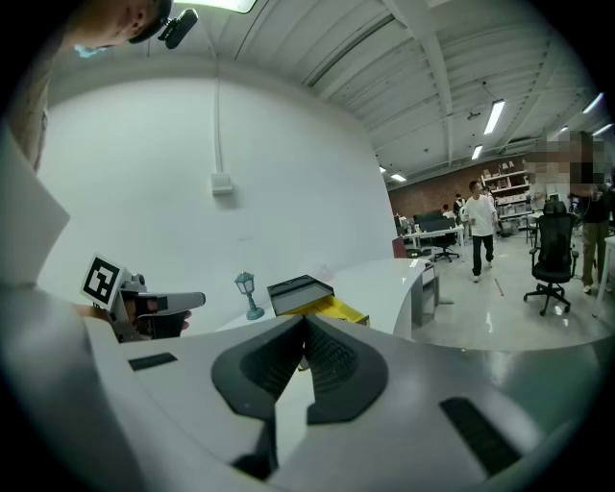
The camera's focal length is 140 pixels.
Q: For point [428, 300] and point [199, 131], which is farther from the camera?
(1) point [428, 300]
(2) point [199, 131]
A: (1) point [428, 300]
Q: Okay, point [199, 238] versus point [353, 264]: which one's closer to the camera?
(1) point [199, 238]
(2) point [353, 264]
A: (1) point [199, 238]
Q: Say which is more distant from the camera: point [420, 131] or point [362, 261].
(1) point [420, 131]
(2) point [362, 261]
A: (1) point [420, 131]
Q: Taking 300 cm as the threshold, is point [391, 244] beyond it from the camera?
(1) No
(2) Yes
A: (1) No
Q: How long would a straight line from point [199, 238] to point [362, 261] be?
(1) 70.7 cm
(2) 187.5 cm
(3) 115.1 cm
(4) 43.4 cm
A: (3) 115.1 cm
